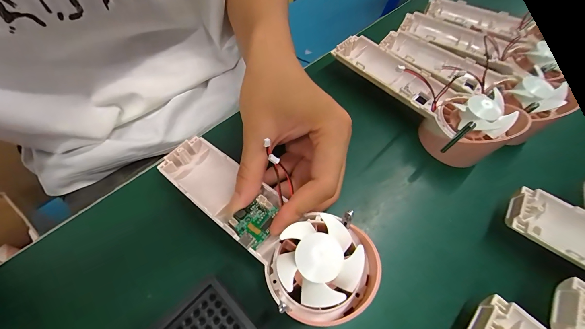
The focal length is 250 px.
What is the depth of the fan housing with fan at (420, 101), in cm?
24.7
